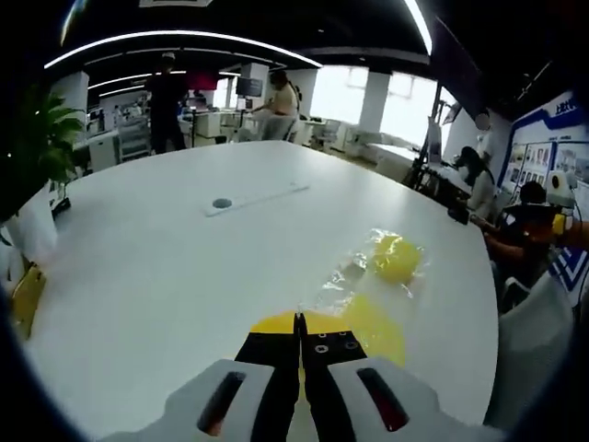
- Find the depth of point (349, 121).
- 183.6 inches
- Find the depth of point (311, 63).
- 173.8 inches
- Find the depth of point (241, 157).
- 27.6 inches
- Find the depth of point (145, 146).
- 77.4 inches
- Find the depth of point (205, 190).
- 16.9 inches
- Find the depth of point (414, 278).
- 10.9 inches
